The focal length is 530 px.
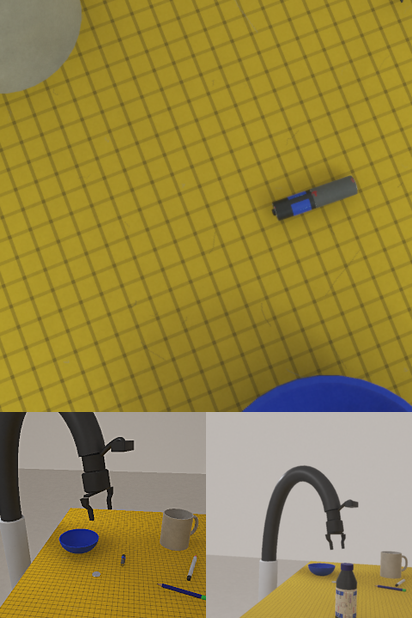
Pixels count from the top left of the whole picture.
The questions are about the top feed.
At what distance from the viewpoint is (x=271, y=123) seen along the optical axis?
0.935 feet

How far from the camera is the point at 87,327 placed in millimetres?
284

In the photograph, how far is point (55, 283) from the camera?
0.942ft

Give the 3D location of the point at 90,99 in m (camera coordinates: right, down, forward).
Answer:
(-0.061, -0.057, 0.294)

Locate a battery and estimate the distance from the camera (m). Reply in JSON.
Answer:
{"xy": [314, 198], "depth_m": 0.269}

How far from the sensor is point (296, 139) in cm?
28.3

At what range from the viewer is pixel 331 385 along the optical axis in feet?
0.818

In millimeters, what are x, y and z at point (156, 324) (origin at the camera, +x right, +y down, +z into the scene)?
(-25, 61, 281)

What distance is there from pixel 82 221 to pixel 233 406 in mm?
124

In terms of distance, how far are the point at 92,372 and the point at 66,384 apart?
14 mm

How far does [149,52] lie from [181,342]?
0.155 metres

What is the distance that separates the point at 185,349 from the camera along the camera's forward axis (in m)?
0.279

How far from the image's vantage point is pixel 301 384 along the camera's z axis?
23.5 centimetres

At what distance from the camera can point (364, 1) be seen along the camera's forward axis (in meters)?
0.286

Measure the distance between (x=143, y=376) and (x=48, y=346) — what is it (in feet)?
0.168
